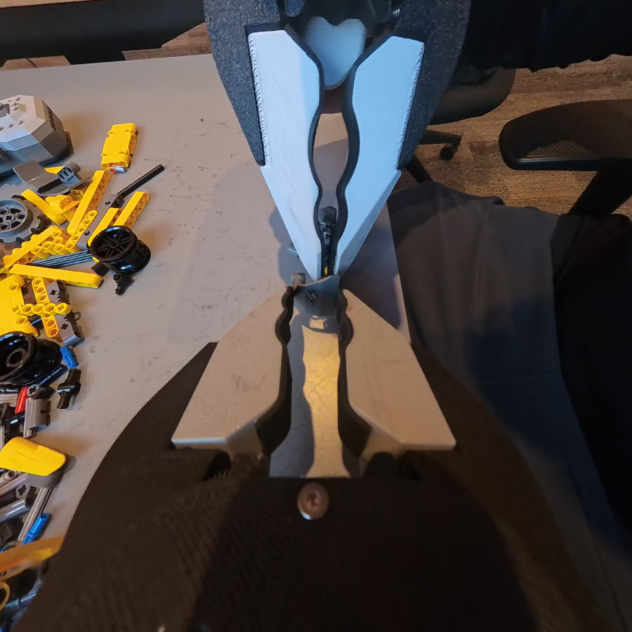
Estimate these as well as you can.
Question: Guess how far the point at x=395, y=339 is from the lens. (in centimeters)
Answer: 9.6

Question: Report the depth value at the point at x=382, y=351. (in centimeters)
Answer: 9.0

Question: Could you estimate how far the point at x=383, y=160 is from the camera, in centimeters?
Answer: 11.3

